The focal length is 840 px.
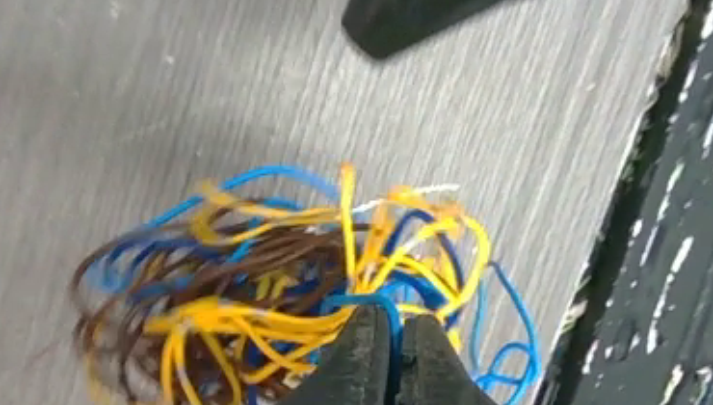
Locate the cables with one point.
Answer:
(232, 303)

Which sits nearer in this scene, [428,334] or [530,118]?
[428,334]

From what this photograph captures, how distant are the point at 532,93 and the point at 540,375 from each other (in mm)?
113

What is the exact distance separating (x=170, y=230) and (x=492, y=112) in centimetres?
12.4

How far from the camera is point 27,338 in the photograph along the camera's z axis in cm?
29.1

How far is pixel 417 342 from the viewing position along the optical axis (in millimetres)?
121

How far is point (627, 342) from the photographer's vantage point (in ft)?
1.11

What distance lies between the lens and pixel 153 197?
29.1 centimetres

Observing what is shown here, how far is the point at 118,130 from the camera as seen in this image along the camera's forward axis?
0.937ft

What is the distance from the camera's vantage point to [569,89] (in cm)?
31.5

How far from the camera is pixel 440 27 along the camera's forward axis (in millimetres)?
155

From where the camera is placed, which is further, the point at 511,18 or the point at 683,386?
the point at 683,386

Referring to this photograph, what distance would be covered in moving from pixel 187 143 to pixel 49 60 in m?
0.05

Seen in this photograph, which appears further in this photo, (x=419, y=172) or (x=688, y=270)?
(x=688, y=270)

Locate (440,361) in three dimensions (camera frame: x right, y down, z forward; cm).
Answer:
(1.1, 2.1, 11.2)

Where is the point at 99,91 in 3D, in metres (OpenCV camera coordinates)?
(-0.085, -0.037, 0.282)

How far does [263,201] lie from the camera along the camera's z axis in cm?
29.9

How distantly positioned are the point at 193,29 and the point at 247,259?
80 millimetres
